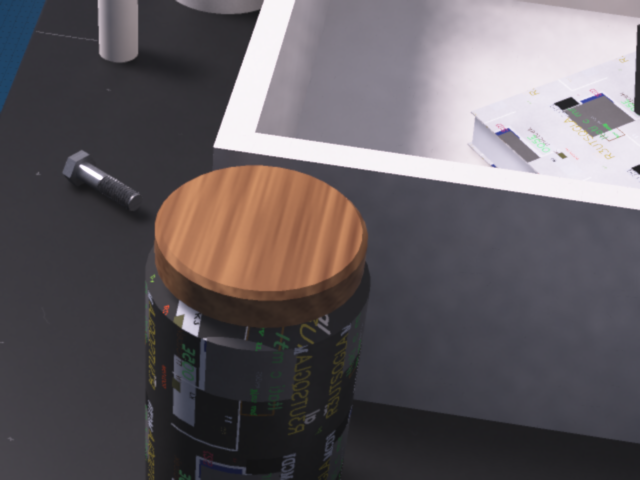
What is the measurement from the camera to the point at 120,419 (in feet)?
1.629

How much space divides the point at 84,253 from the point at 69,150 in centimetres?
8.6

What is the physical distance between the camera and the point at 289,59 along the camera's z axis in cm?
55.6

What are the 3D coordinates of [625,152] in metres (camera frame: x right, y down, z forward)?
(0.159, -0.046, 0.628)

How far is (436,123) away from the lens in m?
0.686

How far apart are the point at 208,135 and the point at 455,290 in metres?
0.234

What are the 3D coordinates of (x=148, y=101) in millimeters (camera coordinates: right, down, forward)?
(-97, -78, 683)

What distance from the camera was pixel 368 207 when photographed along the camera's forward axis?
1.486 feet

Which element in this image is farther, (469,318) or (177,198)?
(469,318)

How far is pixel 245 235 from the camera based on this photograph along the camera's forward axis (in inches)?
14.91

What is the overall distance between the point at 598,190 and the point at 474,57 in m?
0.318

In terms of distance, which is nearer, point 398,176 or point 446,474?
point 398,176

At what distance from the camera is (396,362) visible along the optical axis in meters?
0.501

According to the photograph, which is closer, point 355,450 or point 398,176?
point 398,176

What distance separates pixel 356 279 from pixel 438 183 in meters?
0.078

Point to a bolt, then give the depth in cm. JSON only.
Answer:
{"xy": [99, 180], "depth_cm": 60.2}

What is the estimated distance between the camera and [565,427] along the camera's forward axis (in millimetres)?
512

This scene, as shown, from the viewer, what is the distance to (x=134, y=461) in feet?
1.575
